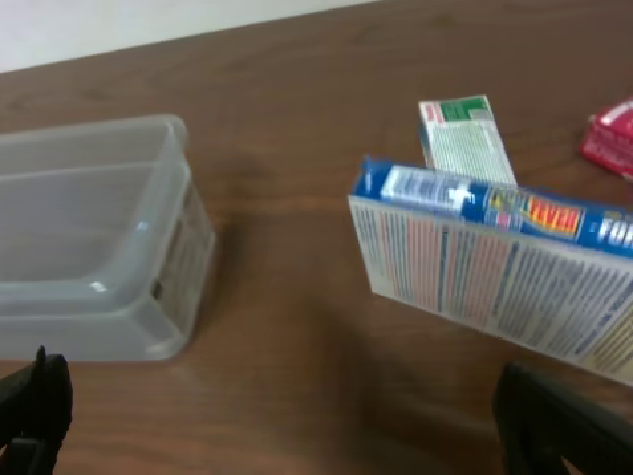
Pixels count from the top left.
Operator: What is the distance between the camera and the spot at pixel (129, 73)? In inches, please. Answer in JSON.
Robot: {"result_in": 20.5}
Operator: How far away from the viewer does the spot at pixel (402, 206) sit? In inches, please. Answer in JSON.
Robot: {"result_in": 7.4}
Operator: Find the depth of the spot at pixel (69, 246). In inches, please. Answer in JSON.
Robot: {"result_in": 13.3}
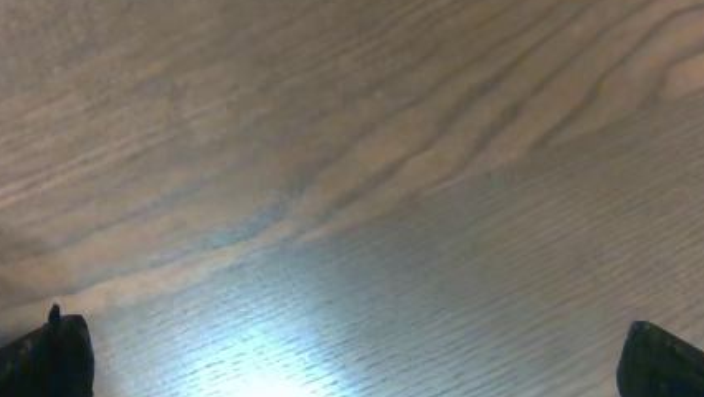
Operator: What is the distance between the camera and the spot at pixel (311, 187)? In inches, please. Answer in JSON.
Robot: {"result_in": 11.5}
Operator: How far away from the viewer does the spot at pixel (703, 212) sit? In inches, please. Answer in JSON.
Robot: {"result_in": 12.0}
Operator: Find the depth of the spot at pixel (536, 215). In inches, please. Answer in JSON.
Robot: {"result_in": 11.8}
